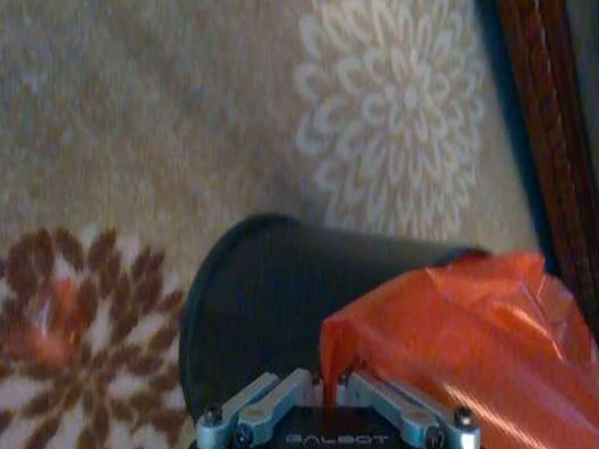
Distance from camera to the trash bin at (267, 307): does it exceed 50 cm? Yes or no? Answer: No
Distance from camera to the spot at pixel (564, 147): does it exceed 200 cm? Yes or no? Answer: No
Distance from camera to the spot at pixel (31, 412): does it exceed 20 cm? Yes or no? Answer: Yes
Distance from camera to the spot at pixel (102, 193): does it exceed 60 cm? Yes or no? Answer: No
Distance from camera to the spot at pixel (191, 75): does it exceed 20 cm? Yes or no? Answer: Yes
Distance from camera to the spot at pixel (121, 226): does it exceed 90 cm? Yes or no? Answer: No
